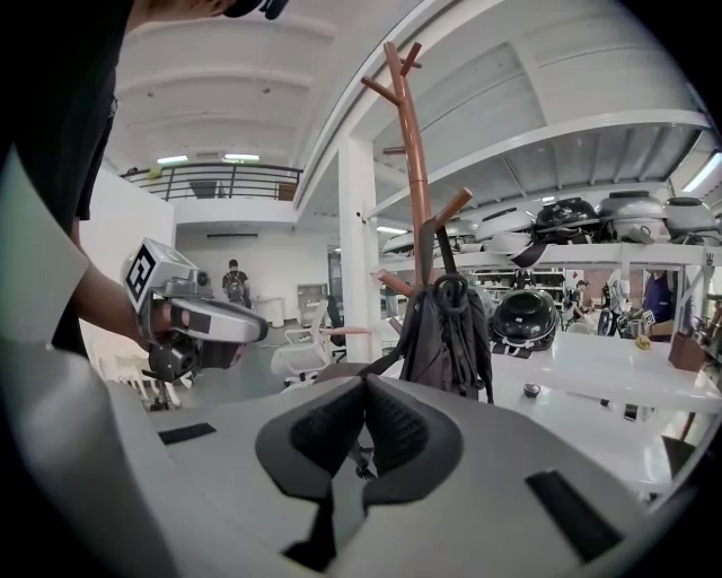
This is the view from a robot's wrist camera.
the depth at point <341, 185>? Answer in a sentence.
Looking through the camera, point <341, 185> is about 5 ft away.

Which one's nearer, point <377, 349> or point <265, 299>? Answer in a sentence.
Checking point <377, 349> against point <265, 299>, the one with less depth is point <377, 349>.

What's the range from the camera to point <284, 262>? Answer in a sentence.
The distance from the camera to point <284, 262> is 14 ft.

